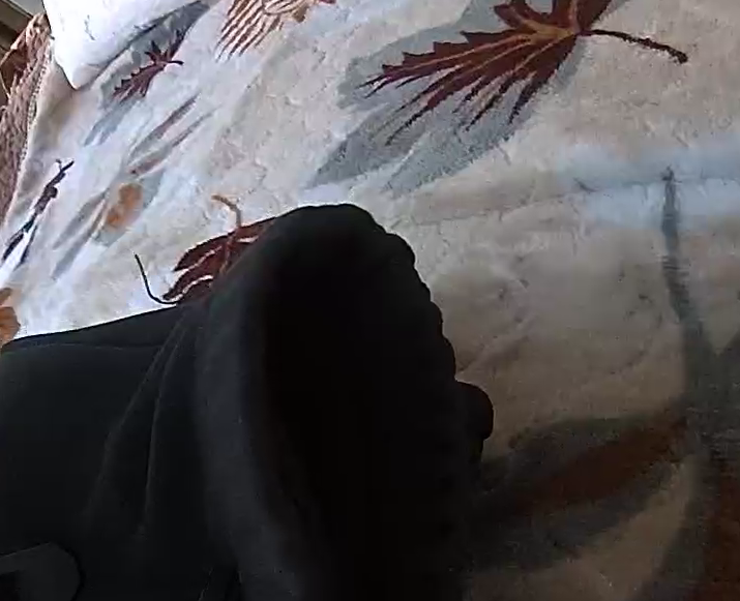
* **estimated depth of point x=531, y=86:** 20.2 centimetres
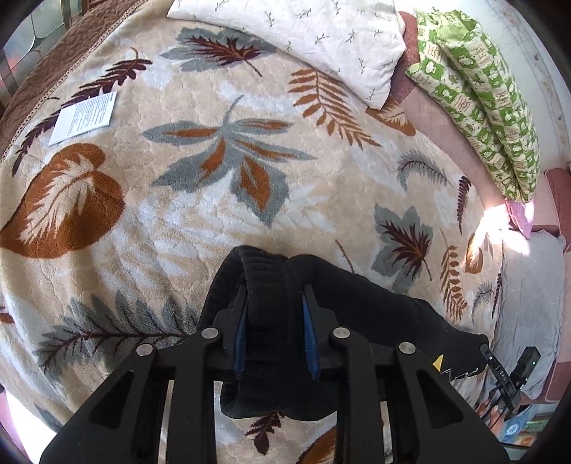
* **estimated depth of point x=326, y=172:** 23.2 centimetres
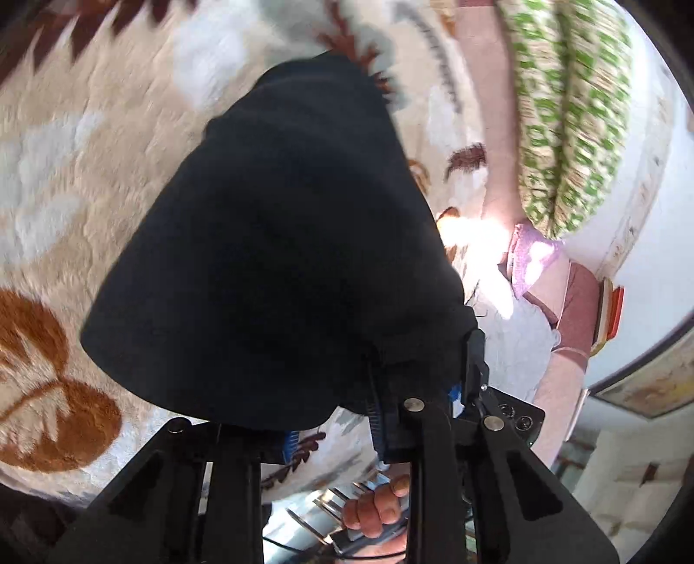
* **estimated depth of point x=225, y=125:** 8.6 centimetres
